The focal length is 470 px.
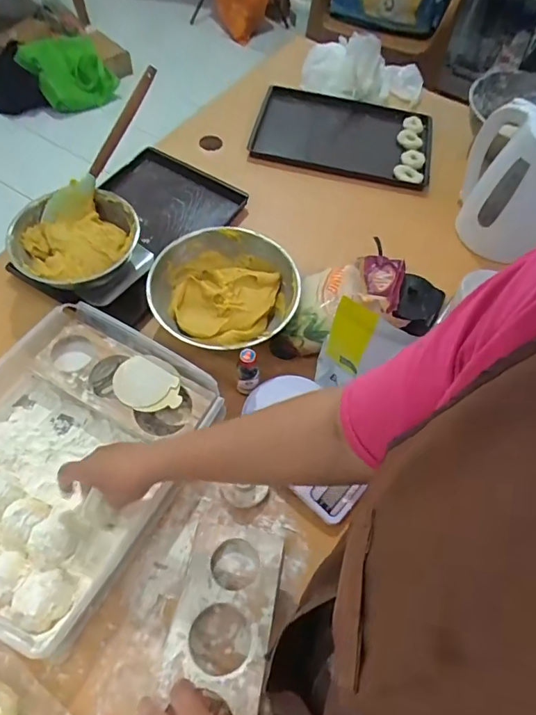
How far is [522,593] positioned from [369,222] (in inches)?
39.12

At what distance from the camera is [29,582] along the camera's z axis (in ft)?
1.718

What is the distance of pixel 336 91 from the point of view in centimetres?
113.6

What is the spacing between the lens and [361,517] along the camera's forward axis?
282mm

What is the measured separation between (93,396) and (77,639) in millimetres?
285

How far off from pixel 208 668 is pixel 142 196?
757 mm

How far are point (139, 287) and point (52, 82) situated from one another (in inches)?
75.23

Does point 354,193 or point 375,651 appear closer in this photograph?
point 375,651

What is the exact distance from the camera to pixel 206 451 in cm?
48.1

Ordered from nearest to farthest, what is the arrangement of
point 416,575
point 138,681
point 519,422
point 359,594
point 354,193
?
point 519,422, point 416,575, point 359,594, point 138,681, point 354,193

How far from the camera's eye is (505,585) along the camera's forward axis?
19.5cm

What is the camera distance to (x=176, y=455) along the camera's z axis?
494 millimetres

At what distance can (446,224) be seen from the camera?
42.49 inches

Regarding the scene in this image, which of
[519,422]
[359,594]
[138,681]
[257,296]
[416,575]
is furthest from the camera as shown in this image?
[257,296]

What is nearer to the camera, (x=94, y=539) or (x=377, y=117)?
(x=94, y=539)

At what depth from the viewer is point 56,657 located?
1.698 ft

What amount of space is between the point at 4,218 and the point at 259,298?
1.544m

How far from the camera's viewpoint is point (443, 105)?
3.664 feet

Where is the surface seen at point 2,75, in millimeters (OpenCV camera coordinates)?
(-1177, -1249, 2083)

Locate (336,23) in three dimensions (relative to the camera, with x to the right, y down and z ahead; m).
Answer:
(0.268, -1.315, 1.855)

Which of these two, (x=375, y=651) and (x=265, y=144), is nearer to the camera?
(x=375, y=651)

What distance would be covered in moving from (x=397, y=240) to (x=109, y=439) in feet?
2.677

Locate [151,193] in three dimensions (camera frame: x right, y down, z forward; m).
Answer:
(-0.219, -0.308, 0.881)
